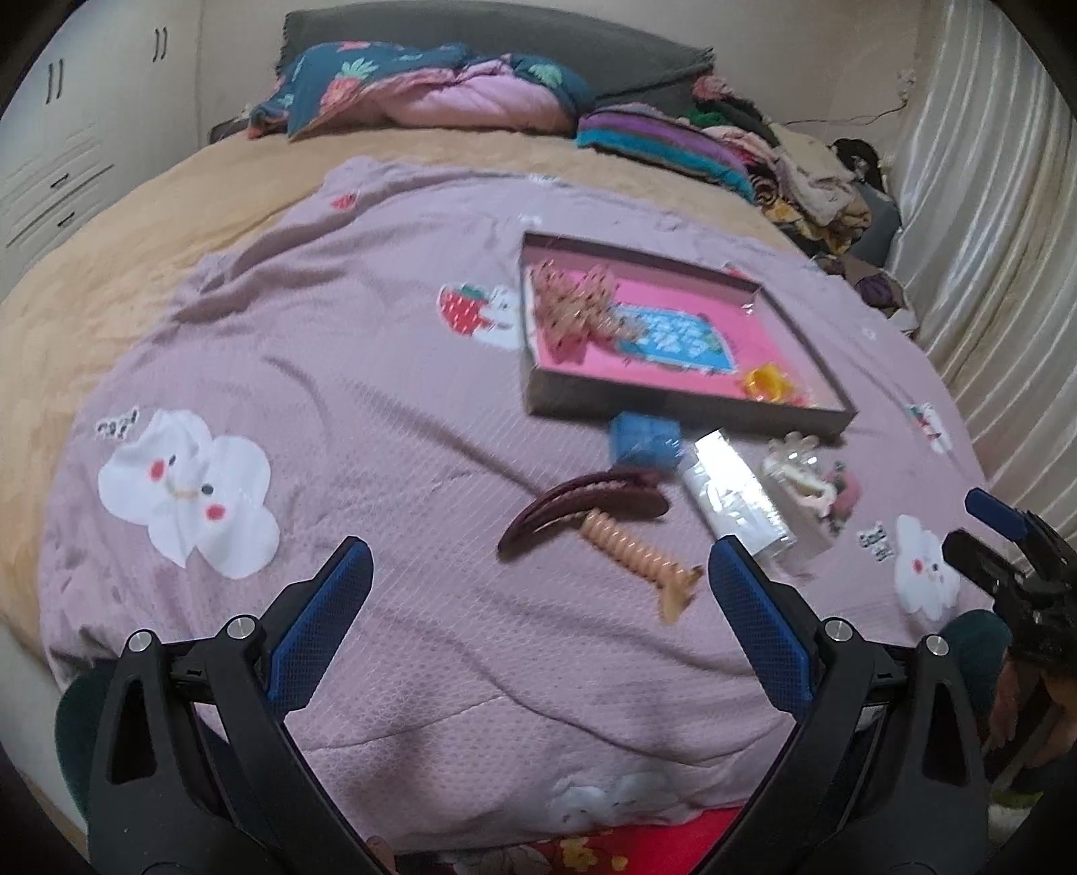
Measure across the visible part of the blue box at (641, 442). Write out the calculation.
Actual span: about 4.8 cm
Edges: (608, 436), (682, 451)
Span in pixels = sqrt((682 - 608)^2 + (451 - 436)^2) = 76 px
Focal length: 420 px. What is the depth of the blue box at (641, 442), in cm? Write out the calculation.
Depth = focal length * actual span / span in pixels = 420 * 4.8 / 76 = 26.5 cm
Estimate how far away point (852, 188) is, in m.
1.285
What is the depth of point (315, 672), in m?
0.069
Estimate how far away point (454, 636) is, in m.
0.172
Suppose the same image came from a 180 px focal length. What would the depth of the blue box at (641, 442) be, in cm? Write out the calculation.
Depth = focal length * actual span / span in pixels = 180 * 4.8 / 76 = 11.4 cm
